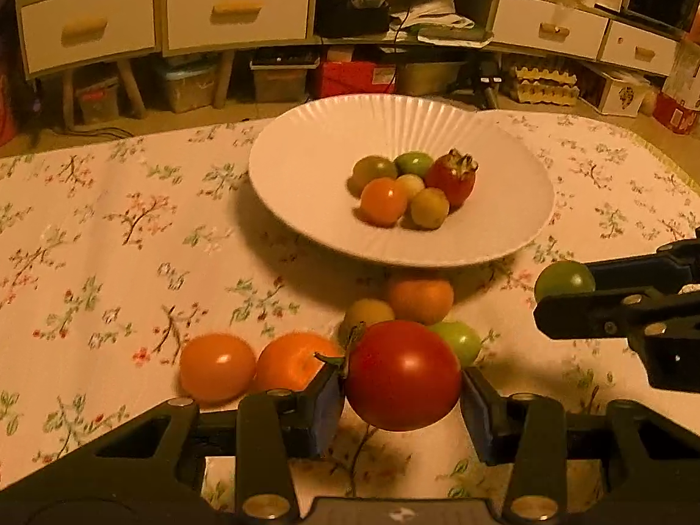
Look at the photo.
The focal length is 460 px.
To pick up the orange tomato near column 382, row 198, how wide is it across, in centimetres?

2.6

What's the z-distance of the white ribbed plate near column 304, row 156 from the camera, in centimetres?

27.3

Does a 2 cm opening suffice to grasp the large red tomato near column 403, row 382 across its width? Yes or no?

no

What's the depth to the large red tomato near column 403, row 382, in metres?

0.116

